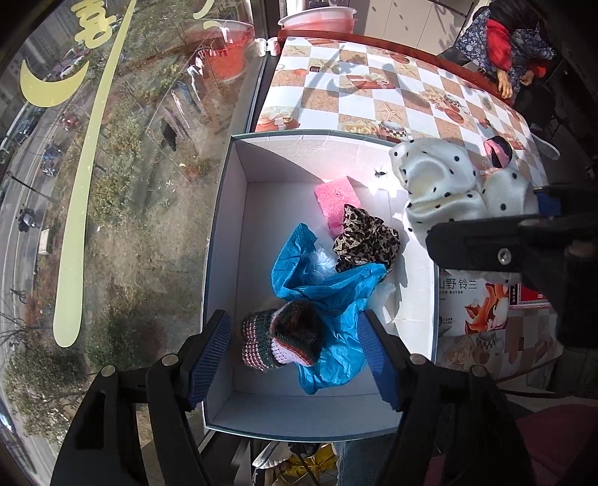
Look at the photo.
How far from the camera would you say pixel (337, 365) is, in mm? Approximately 193 millimetres.
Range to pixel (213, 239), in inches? It's roughly 7.3 inches from the lens.
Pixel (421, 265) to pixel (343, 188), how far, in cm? I'd say 13.3 centimetres.
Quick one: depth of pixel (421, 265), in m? The depth is 0.206 metres.
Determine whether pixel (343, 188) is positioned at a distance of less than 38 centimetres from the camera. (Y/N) Y
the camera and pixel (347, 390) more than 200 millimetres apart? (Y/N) Y
